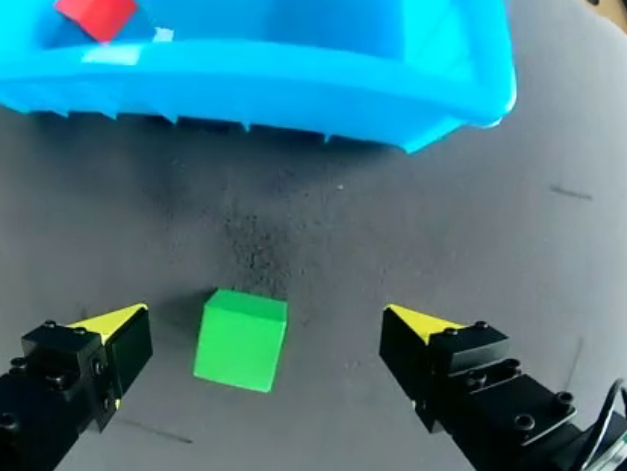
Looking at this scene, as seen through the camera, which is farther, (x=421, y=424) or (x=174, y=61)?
(x=421, y=424)

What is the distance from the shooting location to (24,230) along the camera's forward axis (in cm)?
12.7

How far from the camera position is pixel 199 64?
6.4 centimetres

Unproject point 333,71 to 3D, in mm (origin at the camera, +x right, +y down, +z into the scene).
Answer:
(5, -37, 66)

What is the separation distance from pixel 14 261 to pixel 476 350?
0.221 meters

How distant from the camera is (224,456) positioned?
137 mm

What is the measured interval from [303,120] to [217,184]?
4.7 centimetres

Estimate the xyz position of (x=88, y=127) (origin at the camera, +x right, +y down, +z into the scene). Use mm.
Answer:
(-114, -53, 127)

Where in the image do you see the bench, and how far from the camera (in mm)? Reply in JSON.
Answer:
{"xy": [309, 212], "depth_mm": 134}

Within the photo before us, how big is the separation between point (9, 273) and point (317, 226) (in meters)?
0.181

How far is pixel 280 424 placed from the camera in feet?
0.451

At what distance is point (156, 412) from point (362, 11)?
231 mm

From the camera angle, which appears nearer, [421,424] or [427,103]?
[427,103]

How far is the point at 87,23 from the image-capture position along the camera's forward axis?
10.1 cm

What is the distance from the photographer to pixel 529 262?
14.1 cm

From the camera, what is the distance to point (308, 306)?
0.442 ft

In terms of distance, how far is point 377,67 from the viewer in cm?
6.6
